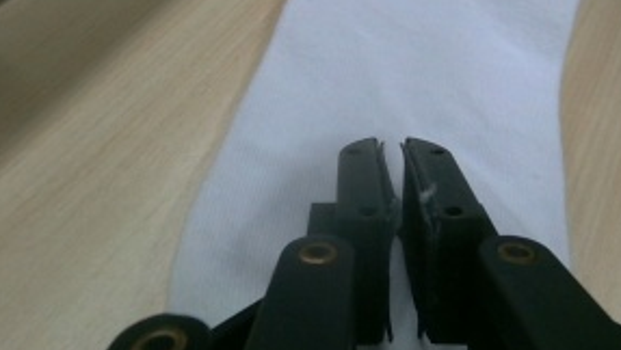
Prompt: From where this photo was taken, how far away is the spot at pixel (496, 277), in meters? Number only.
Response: 0.062

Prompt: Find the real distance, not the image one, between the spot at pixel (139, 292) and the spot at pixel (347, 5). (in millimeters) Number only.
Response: 89

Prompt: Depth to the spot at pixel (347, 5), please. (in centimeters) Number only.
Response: 12.8

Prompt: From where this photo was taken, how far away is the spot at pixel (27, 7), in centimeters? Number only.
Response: 12.9

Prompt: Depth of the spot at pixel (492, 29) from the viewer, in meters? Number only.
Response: 0.132

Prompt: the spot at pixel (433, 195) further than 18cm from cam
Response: no

